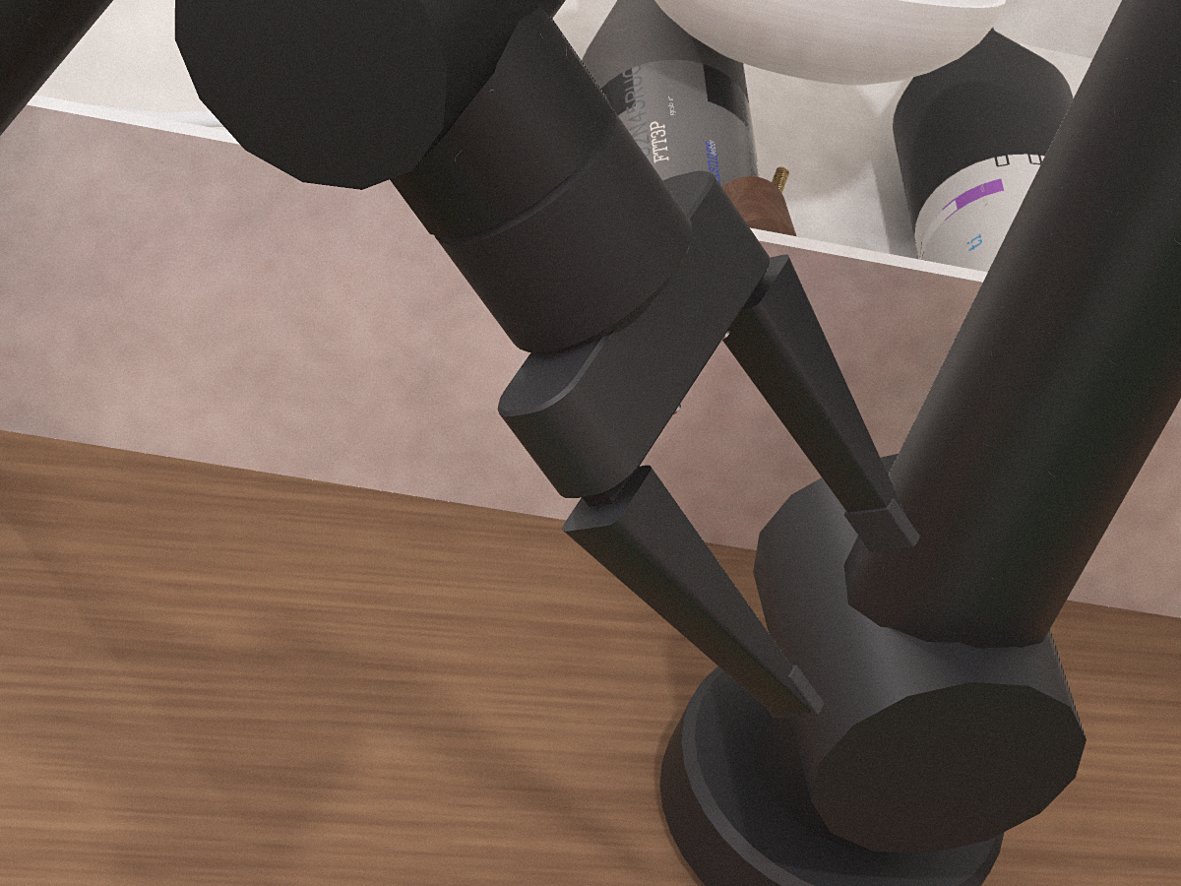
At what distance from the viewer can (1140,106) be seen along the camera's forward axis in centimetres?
104.3

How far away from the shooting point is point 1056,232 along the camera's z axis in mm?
1088

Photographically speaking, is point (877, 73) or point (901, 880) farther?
point (877, 73)

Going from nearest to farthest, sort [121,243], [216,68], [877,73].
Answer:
[216,68], [121,243], [877,73]

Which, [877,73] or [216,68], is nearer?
[216,68]

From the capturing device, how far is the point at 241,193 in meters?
1.26

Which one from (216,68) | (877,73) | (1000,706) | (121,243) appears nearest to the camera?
(216,68)

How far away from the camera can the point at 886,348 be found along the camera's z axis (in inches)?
53.10

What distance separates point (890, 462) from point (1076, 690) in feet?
0.72

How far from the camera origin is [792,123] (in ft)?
5.39

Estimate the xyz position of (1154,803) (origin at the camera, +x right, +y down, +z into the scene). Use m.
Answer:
(0.236, 0.151, 1.399)

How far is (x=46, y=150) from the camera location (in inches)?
48.90

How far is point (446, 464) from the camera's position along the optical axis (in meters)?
1.38

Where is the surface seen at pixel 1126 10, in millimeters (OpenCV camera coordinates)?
(167, -135, 1047)

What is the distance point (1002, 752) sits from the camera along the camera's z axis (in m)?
1.22

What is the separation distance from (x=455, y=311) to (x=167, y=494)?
5.57 inches

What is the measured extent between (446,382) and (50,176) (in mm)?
187

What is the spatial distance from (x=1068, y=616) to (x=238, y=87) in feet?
2.06

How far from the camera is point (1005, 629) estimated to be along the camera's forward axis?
1196 mm

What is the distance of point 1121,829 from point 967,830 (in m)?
0.15

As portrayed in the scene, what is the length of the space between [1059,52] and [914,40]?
352mm

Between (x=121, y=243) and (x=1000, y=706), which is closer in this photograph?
(x=1000, y=706)

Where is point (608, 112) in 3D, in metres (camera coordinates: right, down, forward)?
(0.005, -0.096, 0.978)
